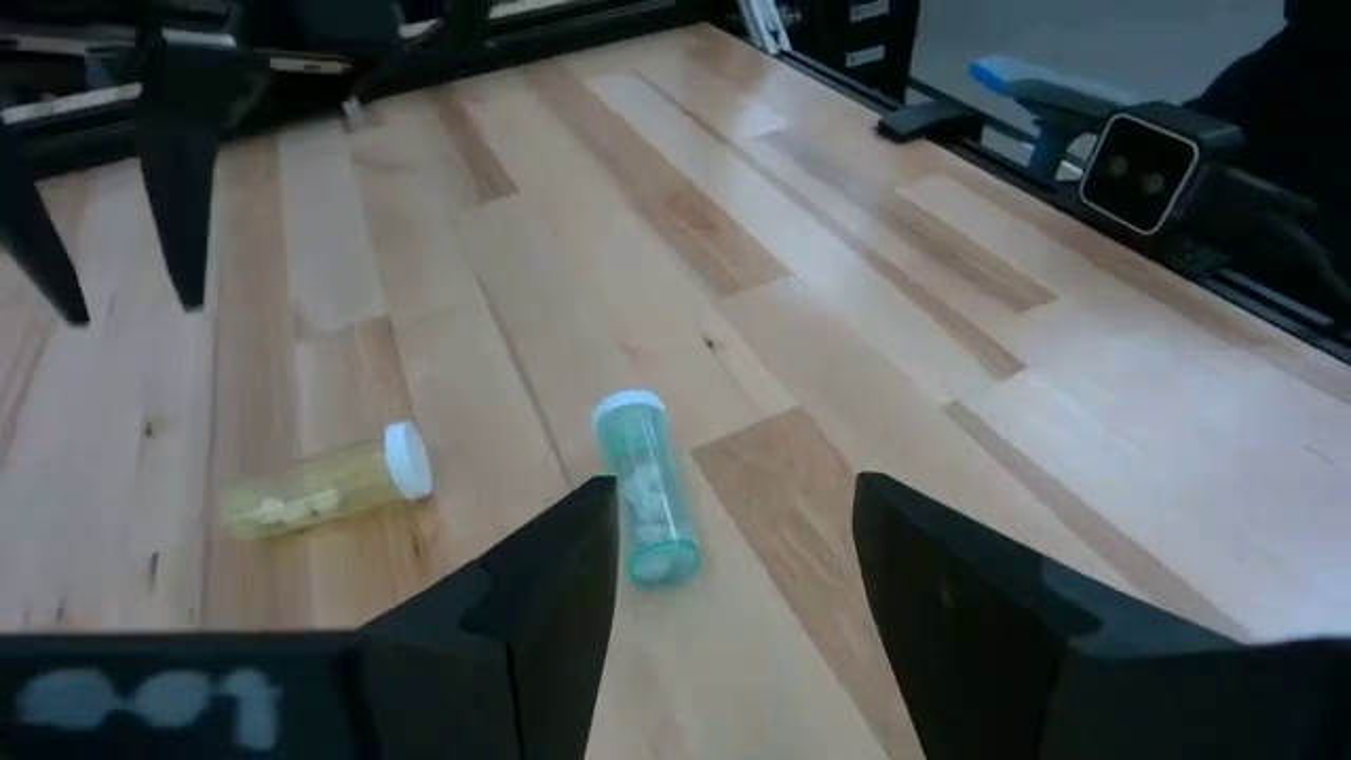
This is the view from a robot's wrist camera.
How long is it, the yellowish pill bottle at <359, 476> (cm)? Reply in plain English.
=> I'd guess 7.1 cm.
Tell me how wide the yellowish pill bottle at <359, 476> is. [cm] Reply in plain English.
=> 2.3 cm
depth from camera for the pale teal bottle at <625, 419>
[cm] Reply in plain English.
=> Its depth is about 23.0 cm.
